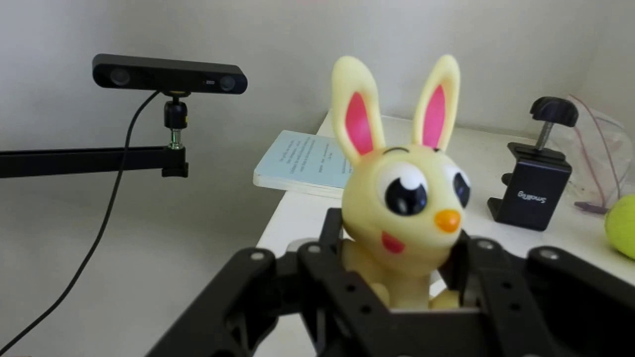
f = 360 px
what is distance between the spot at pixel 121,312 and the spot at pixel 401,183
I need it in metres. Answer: 1.208 meters
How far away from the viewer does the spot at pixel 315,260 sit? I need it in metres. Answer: 0.119 meters
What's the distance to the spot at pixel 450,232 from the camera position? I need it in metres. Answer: 0.132 meters
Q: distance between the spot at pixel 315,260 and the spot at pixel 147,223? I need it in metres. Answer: 0.957 meters
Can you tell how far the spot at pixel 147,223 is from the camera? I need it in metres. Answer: 0.957 meters
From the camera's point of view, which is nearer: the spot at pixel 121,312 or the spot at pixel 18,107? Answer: the spot at pixel 18,107
